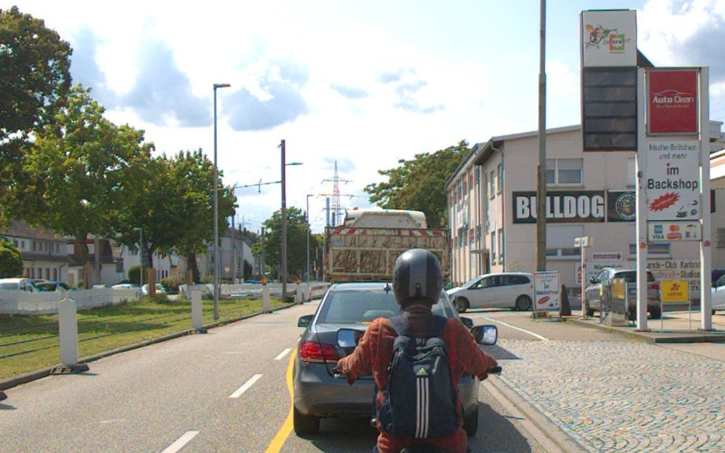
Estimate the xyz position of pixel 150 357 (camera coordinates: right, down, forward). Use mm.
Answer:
(-4187, 2478, 21440)

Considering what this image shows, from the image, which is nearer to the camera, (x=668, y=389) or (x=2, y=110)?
(x=668, y=389)

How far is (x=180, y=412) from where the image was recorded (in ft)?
41.5

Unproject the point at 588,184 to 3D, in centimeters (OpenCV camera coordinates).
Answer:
(1047, -185, 4959)

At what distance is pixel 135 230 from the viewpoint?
2596 inches

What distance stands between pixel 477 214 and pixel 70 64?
28.6 metres

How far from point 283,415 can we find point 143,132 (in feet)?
169

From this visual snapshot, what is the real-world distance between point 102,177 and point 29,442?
160 feet

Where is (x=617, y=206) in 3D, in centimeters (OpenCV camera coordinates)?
(1181, -91, 4945)

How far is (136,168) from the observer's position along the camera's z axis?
2315 inches

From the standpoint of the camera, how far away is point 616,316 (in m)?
28.1

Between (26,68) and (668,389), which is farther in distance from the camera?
(26,68)

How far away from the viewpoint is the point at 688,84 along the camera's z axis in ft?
83.6

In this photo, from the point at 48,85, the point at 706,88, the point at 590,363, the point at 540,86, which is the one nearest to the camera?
the point at 590,363

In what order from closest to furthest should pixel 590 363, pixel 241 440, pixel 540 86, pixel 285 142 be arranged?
pixel 241 440, pixel 590 363, pixel 540 86, pixel 285 142

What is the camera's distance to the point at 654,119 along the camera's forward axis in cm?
2551

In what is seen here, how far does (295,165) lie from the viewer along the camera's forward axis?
2776 inches

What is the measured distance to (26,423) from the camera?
476 inches

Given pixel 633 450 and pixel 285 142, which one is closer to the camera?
pixel 633 450

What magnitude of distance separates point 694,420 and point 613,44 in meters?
16.0

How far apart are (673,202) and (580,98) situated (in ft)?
10.7

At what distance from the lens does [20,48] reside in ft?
132

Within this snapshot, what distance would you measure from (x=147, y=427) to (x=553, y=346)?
12539 mm
